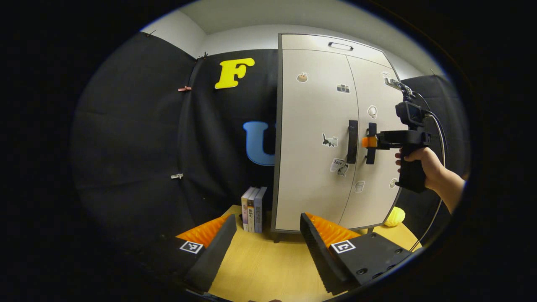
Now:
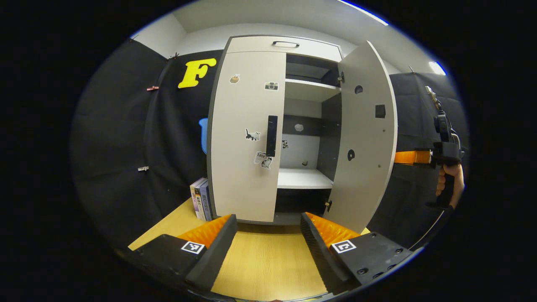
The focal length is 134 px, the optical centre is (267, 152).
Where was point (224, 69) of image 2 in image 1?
[286, 67]
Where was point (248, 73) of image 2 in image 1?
[315, 72]
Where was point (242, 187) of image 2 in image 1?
[314, 197]
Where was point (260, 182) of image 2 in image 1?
[333, 191]
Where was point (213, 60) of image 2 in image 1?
[251, 60]
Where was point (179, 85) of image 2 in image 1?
[216, 86]
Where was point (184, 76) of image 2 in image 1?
[220, 76]
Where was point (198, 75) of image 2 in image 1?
[236, 75]
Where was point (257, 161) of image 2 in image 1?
[333, 169]
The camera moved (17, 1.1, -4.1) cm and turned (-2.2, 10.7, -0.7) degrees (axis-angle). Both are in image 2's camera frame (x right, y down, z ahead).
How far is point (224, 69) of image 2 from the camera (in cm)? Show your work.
In image 1: (286, 67)
Lens distortion: too large to triangulate
Estimated depth ≈ 41.2 cm
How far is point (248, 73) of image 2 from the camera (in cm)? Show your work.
In image 1: (315, 72)
Lens distortion: too large to triangulate
Estimated depth ≈ 41.4 cm
